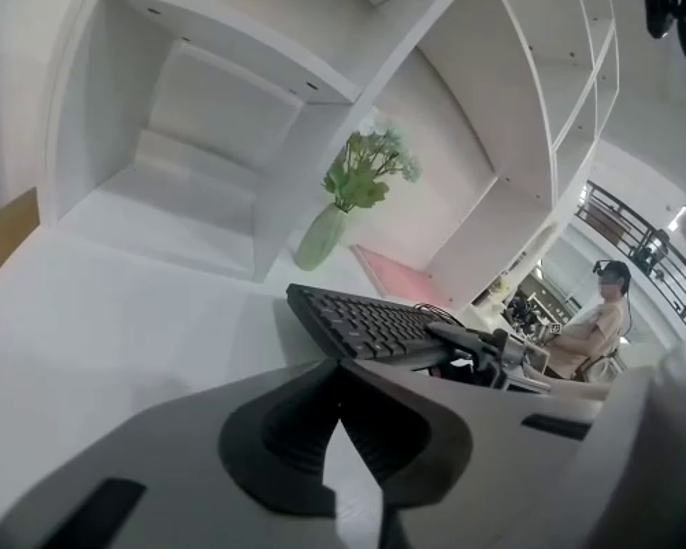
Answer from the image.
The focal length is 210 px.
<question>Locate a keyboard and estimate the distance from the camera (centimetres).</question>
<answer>[362, 319], 23 centimeters</answer>
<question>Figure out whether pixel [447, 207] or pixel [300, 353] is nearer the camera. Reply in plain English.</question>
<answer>Pixel [300, 353] is closer to the camera.</answer>
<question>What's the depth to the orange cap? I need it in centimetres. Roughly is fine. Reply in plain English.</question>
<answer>I don't see the orange cap anywhere in the frame.</answer>
